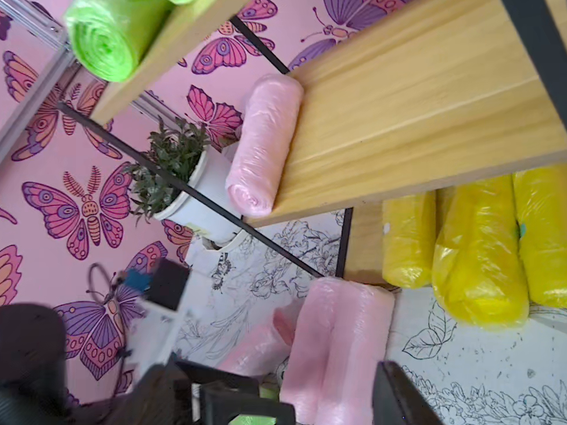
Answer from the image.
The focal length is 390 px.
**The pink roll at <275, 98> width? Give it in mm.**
Something like 48 mm.

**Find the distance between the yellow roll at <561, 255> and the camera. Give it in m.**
The camera is 0.293 m from the yellow roll at <561, 255>.

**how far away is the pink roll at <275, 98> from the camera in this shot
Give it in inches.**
The pink roll at <275, 98> sits about 15.5 in away.

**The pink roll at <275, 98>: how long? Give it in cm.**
Roughly 13.9 cm at its longest.

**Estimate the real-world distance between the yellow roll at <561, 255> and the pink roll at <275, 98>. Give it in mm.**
roughly 267 mm

